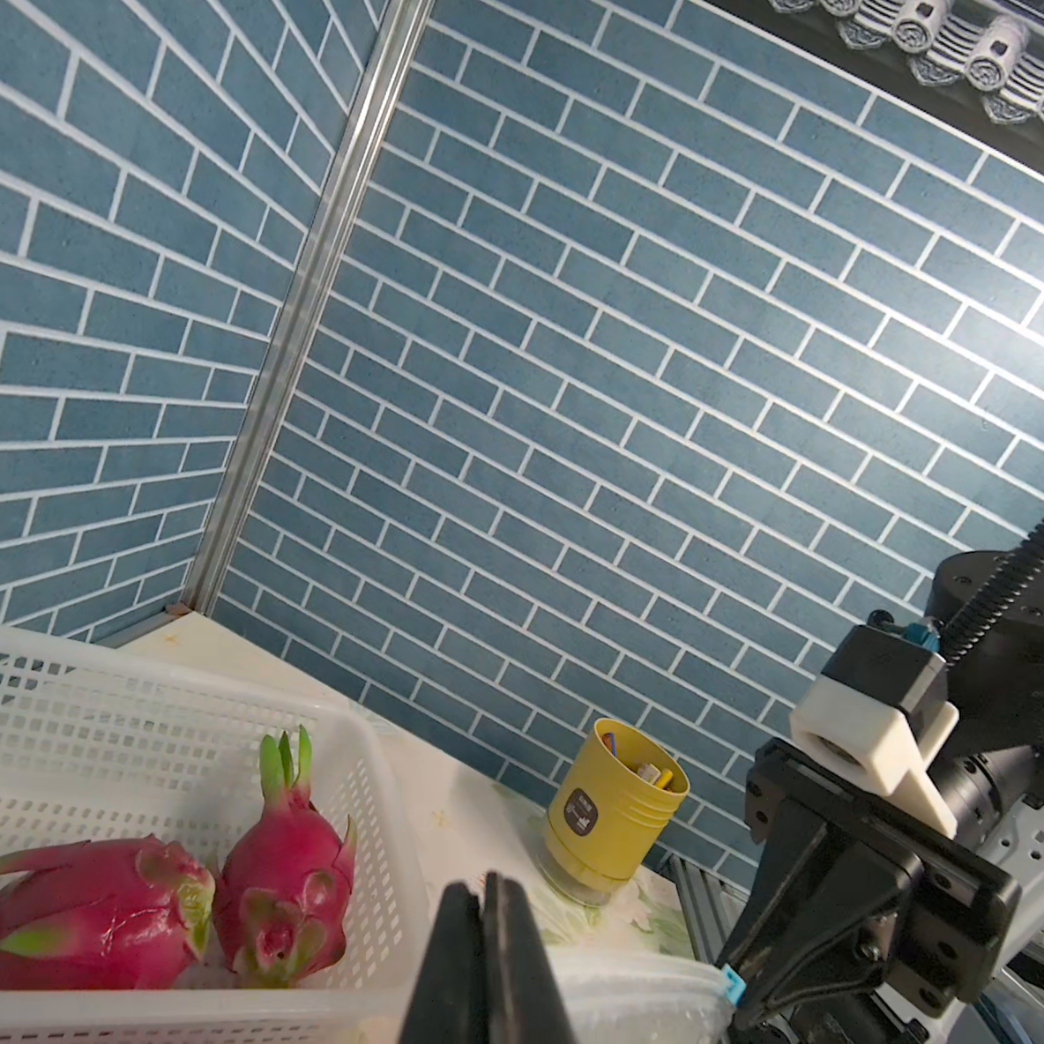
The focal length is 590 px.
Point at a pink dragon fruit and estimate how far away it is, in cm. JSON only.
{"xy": [284, 883], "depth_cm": 36.8}
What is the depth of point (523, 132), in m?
0.638
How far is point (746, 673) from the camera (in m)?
0.726
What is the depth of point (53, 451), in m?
0.472
